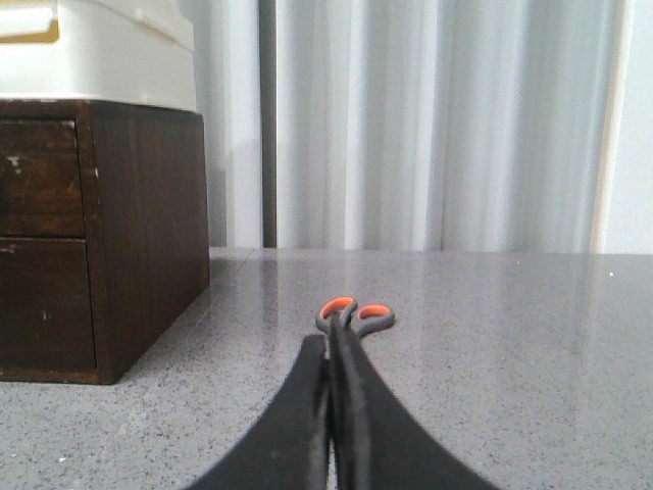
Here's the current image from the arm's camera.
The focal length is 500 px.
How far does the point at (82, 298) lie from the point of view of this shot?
15 inches
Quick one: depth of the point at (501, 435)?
13 inches
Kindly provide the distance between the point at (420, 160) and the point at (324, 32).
10 inches
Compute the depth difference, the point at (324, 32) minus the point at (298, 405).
27 inches
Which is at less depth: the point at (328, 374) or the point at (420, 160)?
the point at (328, 374)
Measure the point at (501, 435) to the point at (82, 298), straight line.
12 inches
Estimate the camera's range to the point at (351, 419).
3 inches
